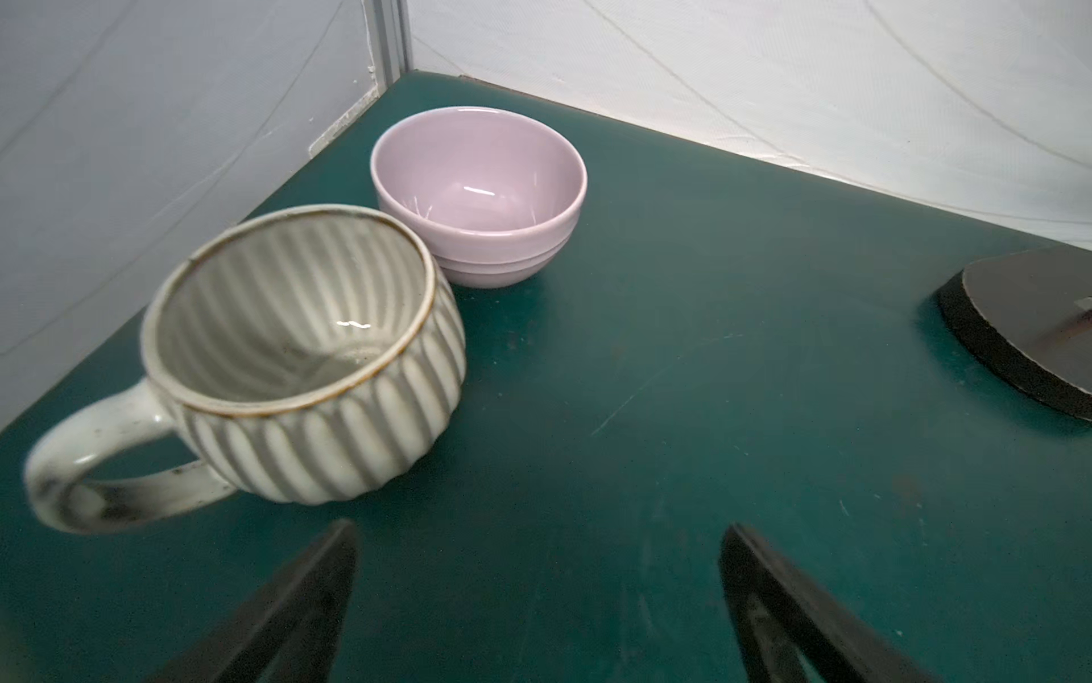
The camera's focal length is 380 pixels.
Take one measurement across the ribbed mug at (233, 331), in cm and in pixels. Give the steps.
Actual size ≈ 8.6 cm
Edges: (221, 234), (255, 494)
Apparent size = √((255 - 221)² + (494 - 234)²) = 262 px
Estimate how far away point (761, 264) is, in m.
0.279
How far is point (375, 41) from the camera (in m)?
0.385
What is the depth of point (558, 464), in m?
0.176
